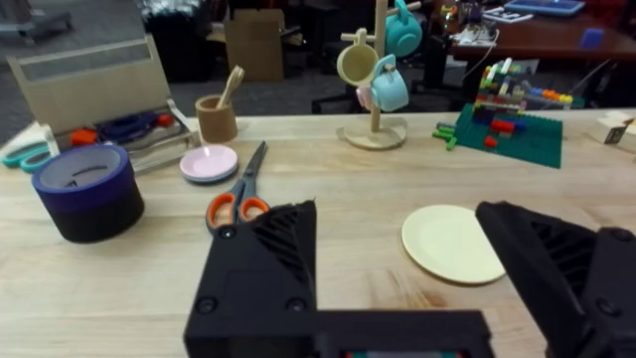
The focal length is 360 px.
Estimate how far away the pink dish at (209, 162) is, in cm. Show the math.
True size ≈ 7.9 cm
Opposite edges: (180, 166), (236, 157)
Size in the image = sqrt((236 - 180)^2 + (166 - 157)^2) = 57 px
Distance from the camera = focal length * true size / size in the image = 360 * 7.9 / 57 = 49.9 cm
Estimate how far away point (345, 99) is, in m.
2.619
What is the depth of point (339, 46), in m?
2.146
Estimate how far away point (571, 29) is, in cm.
147.1
